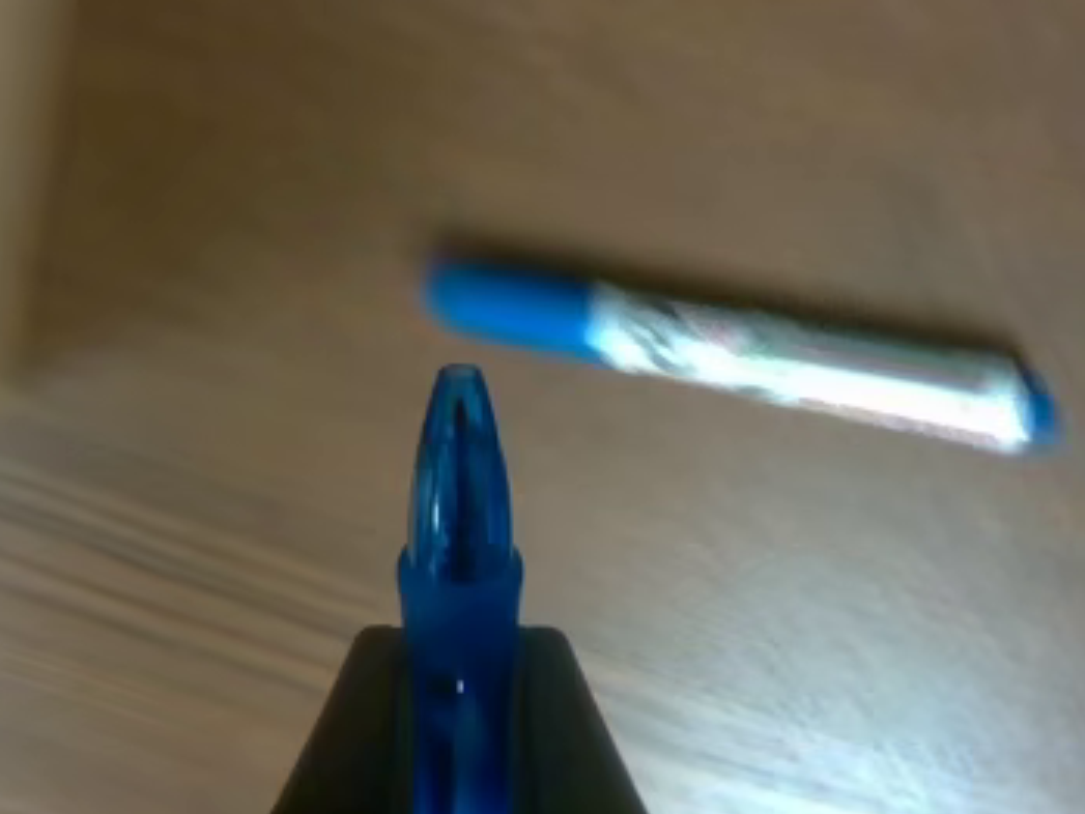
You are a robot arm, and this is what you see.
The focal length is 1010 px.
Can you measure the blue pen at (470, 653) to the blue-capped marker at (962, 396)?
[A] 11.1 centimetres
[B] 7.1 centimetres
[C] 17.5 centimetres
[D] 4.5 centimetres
C
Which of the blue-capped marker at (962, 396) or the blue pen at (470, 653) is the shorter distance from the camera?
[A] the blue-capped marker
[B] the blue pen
B
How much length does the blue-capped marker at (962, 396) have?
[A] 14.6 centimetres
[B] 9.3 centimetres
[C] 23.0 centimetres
A
